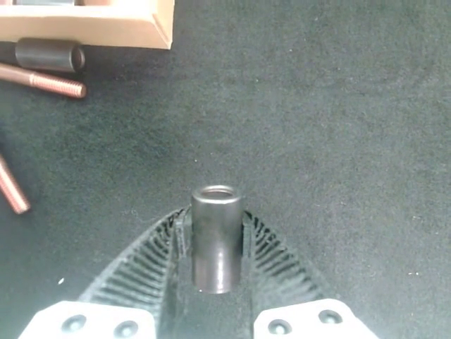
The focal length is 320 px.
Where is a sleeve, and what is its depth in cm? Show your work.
Position in the image: (216, 233)
Edges: (217, 185), (217, 293)
Apparent size = 293 − 185 = 108 px
Real size ≈ 4.2 cm
Depth = focal length × real size ÷ apparent size = 320 × 4.2 ÷ 108 = 12.4 cm
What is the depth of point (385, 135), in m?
0.197
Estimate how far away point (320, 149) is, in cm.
19.8
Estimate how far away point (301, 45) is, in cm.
19.9
